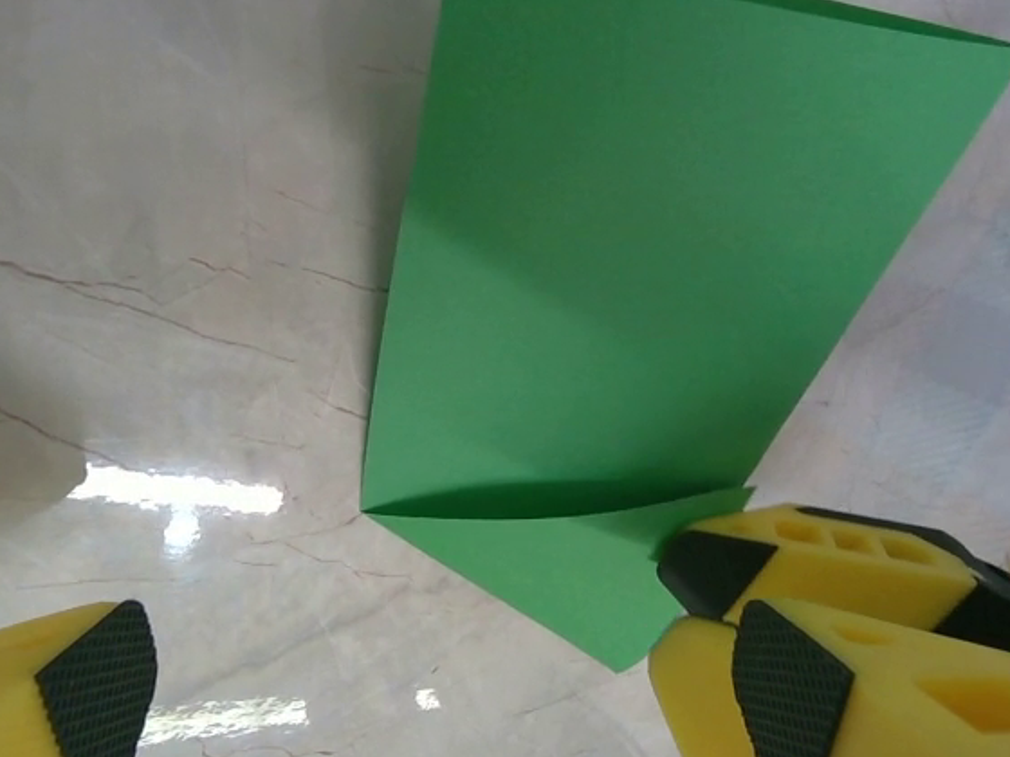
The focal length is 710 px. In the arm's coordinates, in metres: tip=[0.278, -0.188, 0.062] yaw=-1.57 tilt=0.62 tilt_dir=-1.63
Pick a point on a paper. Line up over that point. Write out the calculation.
Paper: pixel (644, 242)
Spot straight below the gripper: (289, 471)
Error right in the image ≈ 0.056 m
Error up in the image ≈ 0.039 m
Image right, in the arm's axes = (cos(yaw), sin(yaw)) = (cos(-1.57), sin(-1.57)) = (0.001, -1.000)
Image up, in the arm's axes = (-sin(yaw), cos(yaw)) = (1.000, 0.001)
Move = error right × image right + error up × image up = 0.056 × (0.001, -1.000) + 0.039 × (1.000, 0.001) = (0.039, -0.056) m
New position = tip + move = (0.278, -0.188) + (0.039, -0.056) = (0.317, -0.244) m
Distance to move = √(0.039² + (-0.056)²) = 0.068 m
Lined up before moving (within 0.02 m)? 0.068 ≥ 0.02, so no
